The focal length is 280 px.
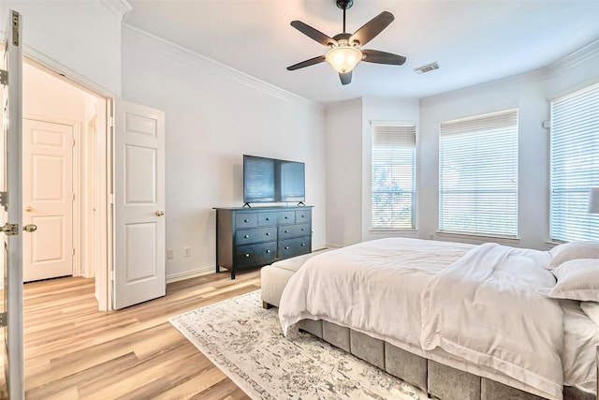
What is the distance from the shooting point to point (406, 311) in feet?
5.14

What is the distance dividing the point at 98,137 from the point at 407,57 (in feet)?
12.1

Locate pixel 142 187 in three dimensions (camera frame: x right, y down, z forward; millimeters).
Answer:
(-1601, -124, 2832)

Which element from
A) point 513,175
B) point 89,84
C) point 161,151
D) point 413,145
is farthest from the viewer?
point 413,145

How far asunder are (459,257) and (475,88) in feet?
11.7

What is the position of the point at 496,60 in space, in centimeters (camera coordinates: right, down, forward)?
(256, -181, 361)

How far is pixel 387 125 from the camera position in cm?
509

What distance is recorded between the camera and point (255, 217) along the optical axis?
383 cm

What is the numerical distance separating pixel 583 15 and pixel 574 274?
291 cm

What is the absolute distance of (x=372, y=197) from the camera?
5.15 meters

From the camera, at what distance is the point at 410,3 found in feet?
8.48

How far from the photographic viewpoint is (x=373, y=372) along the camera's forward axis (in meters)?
1.73

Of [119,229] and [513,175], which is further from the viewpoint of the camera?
[513,175]

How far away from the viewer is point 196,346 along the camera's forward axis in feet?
6.67

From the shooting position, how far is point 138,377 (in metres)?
1.69

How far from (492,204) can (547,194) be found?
2.15 feet

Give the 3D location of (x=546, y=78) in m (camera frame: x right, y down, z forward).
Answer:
(3.40, -1.68, 3.82)

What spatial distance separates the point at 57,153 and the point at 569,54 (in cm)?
669

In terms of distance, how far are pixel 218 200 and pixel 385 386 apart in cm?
305

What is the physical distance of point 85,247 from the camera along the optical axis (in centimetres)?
379

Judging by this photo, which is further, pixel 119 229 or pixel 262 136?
pixel 262 136

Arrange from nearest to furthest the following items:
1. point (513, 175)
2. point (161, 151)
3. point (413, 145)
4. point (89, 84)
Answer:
point (89, 84)
point (161, 151)
point (513, 175)
point (413, 145)

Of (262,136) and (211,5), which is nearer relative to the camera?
(211,5)
